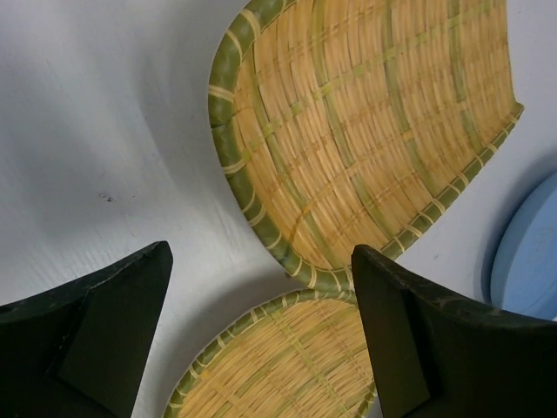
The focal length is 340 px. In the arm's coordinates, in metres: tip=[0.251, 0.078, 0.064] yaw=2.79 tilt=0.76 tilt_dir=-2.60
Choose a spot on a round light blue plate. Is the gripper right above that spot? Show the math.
Round light blue plate: at (525, 265)
Where the gripper would land: (220, 220)
Gap right in the image ≈ 0.350 m
Gap up in the image ≈ -0.112 m
Image right, in the arm's axes = (cos(yaw), sin(yaw)) = (cos(2.79), sin(2.79)) = (-0.939, 0.344)
Image up, in the arm's axes = (-sin(yaw), cos(yaw)) = (-0.344, -0.939)
Move = gap right × image right + gap up × image up = 0.350 × (-0.939, 0.344) + (-0.112) × (-0.344, -0.939) = (-0.290, 0.226) m
Target = tip + move = (0.251, 0.078) + (-0.290, 0.226) = (-0.039, 0.304) m
Distance to move = √((-0.290)² + 0.226²) = 0.368 m
Lined up (within 0.02 m)? 0.368 ≥ 0.02, so no
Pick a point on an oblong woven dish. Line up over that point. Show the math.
Oblong woven dish: at (359, 112)
Where the gripper would land: (220, 220)
Gap right in the image ≈ 0.086 m
Gap up in the image ≈ 0.055 m
Image right, in the arm's axes = (cos(yaw), sin(yaw)) = (cos(2.79), sin(2.79)) = (-0.939, 0.344)
Image up, in the arm's axes = (-sin(yaw), cos(yaw)) = (-0.344, -0.939)
Move = gap right × image right + gap up × image up = 0.086 × (-0.939, 0.344) + 0.055 × (-0.344, -0.939) = (-0.100, -0.022) m
Target = tip + move = (0.251, 0.078) + (-0.100, -0.022) = (0.151, 0.056) m
Distance to move = √((-0.100)² + (-0.022)²) = 0.102 m
Already lined up (within 0.02 m)? 0.102 ≥ 0.02, so no
